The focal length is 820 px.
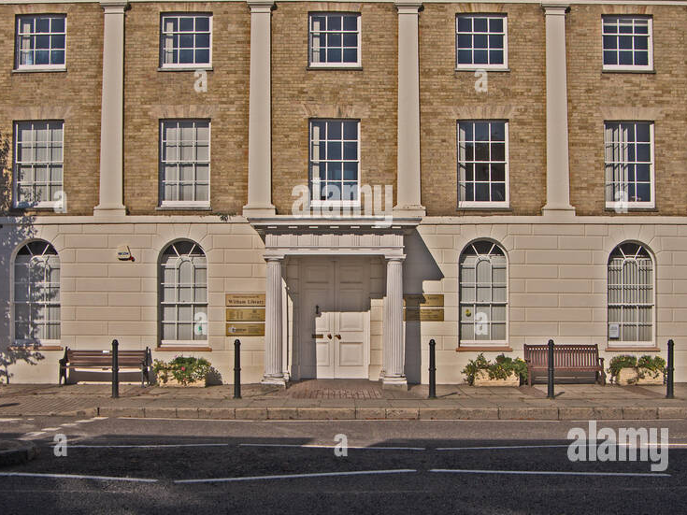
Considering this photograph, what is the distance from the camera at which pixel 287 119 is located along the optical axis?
1885 centimetres

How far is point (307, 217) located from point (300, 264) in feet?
5.93

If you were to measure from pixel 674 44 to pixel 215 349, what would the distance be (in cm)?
1293

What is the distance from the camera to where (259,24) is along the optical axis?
18.9 m

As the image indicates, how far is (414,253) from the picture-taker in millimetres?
18660

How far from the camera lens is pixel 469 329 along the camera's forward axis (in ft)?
62.2

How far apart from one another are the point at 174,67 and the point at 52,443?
1028 centimetres

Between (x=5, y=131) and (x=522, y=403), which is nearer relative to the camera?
(x=522, y=403)

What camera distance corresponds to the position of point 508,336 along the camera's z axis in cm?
1889

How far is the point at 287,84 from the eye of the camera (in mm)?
18929

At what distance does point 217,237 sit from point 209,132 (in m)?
2.49

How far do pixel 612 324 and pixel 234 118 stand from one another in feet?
32.8

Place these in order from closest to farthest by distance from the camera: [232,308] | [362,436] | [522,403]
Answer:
[362,436] < [522,403] < [232,308]

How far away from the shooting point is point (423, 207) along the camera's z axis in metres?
18.7

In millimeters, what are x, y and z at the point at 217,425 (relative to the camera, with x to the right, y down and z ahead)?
(-2082, 2775, 13575)

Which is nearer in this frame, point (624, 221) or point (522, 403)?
point (522, 403)

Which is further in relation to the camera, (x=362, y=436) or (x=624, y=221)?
(x=624, y=221)

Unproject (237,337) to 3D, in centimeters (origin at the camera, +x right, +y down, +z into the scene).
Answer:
(-239, 181, 1855)

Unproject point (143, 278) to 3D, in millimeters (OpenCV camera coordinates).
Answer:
(-4585, 492, 18813)

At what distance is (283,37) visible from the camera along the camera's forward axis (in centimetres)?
1901

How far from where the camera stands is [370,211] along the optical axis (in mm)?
18723

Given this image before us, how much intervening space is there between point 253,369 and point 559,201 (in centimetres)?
801

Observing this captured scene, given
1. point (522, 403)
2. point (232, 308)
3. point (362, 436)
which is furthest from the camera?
point (232, 308)
